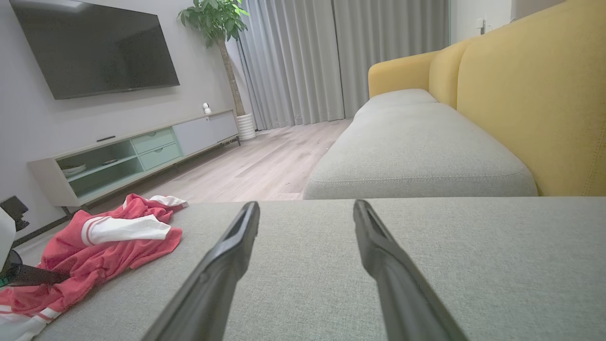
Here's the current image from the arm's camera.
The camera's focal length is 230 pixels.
<question>Please determine whether the spot at pixel <498, 320> is closer to the camera than the spot at pixel <147, 249>. Reply YES or NO.</question>
<answer>YES</answer>
<question>Please report the distance between the lens and the spot at pixel <514, 167>. Tell me briefly.</question>
<answer>The depth is 51.8 cm.</answer>
<question>Between the spot at pixel <217, 32> and the spot at pixel <538, 25>, which is at greater depth? Tell me briefly.</question>
<answer>The spot at pixel <217, 32> lies farther out.</answer>
<question>For this image, determine the depth of the spot at pixel <529, 103>. Tell me briefly.</question>
<answer>Estimated at 55.9 cm.</answer>
<question>Can you tell if the spot at pixel <394, 65> is more than 580 cm away from the camera? Reply YES or NO.</question>
<answer>NO</answer>
